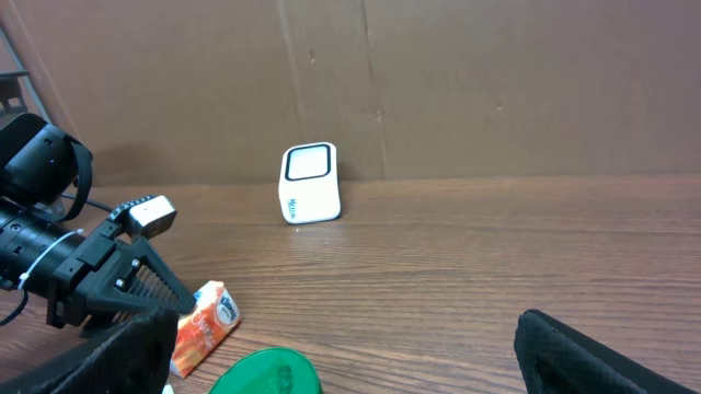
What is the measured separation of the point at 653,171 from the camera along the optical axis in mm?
513

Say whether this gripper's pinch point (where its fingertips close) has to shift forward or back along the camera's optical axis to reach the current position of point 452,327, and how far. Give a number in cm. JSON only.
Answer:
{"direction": "forward", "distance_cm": 22.8}

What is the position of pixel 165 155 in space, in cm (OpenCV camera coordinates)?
(-41.1, -8.9, 80.1)

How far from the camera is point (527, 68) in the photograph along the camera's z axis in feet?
1.657

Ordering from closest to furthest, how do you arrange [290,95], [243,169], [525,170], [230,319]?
[230,319] < [525,170] < [290,95] < [243,169]

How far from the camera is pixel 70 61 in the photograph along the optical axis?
0.778 meters

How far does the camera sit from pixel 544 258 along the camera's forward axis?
38.6 cm

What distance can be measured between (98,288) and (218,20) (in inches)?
20.13

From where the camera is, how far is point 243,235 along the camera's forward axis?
54.2 cm

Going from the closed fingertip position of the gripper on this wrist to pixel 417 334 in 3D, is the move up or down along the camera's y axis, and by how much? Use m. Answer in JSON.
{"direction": "down", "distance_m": 0.092}

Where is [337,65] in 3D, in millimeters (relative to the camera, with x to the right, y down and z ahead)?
(-16, -215, 587)

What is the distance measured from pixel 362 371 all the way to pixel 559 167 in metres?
0.452

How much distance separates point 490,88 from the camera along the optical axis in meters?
0.532

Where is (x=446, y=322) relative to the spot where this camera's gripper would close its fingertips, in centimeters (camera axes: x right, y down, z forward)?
(9.2, 8.3, 23.4)

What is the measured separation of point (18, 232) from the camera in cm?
28.0

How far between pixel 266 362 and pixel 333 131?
482 millimetres

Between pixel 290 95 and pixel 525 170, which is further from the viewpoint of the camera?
pixel 290 95

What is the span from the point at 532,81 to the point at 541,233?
0.750ft

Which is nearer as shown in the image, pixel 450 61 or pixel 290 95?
pixel 450 61

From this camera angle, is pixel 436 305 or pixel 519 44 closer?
pixel 436 305

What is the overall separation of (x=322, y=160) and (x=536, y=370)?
1.614 ft

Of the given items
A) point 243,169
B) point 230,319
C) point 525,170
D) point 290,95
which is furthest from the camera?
point 243,169

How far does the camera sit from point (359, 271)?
41.7 centimetres

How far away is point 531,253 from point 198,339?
36.0cm

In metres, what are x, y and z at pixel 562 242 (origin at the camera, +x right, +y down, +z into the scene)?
(0.248, 0.054, 0.407)

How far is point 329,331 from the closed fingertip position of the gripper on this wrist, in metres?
0.265

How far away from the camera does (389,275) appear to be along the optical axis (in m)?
0.404
